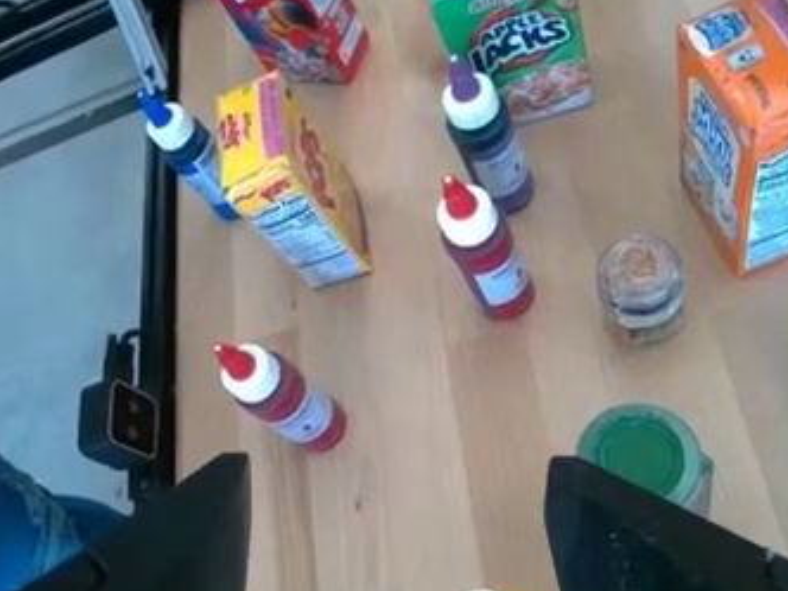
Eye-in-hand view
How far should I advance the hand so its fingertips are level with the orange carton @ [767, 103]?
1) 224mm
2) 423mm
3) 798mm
1)
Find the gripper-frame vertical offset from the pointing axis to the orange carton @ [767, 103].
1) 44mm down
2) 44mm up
2)
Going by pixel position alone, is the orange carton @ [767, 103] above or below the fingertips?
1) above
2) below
1)
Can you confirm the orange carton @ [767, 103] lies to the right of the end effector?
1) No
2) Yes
2)
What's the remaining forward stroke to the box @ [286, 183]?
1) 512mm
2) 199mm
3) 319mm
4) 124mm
3)
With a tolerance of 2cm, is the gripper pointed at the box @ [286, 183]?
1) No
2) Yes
1)
